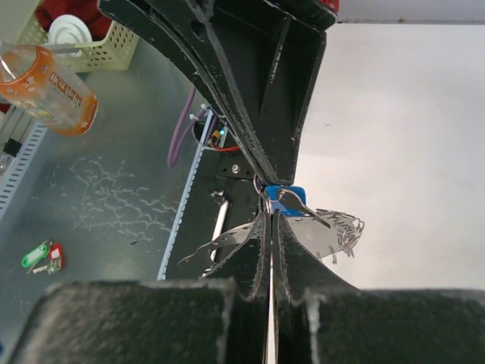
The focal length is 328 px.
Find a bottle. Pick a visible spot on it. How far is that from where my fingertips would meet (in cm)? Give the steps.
Where the fingertips would meet: pixel (272, 219), depth ≈ 14.9 cm
Bottle: pixel (45, 80), depth ≈ 51.6 cm
Forward = object depth − fingertip depth = 51.6 − 14.9 = 36.7 cm
Right of the fingertips ≈ -36.5 cm
Down from the fingertips ≈ -18.0 cm
Straight-line distance = √(forward² + right² + down²) = √(36.7² + (-36.5)² + (-18.0)²) = 54.8 cm
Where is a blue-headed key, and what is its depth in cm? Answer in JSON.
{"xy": [282, 195], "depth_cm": 16.1}
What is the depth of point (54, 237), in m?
0.540
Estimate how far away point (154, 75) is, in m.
0.649
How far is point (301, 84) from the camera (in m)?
0.165
